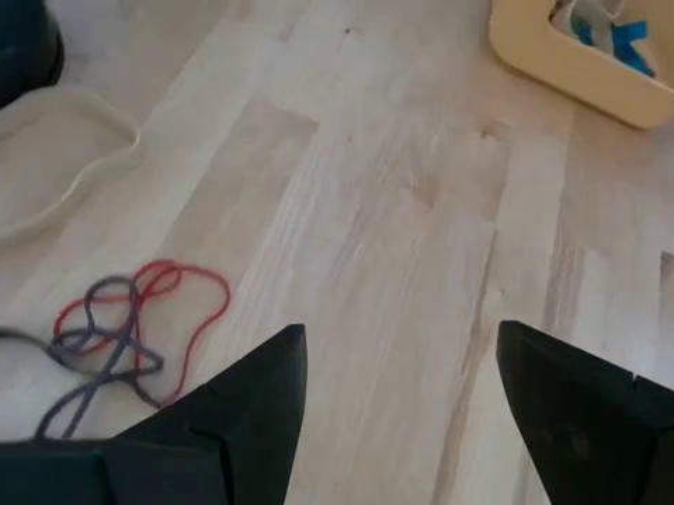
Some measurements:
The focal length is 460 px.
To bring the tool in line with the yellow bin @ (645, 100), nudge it right.
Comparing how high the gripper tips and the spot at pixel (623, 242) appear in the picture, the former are lower.
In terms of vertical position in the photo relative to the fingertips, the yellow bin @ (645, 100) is further up.
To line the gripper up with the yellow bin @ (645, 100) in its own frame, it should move 8.7 inches right and 2.0 inches up.
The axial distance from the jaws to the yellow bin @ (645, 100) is 11.4 inches.
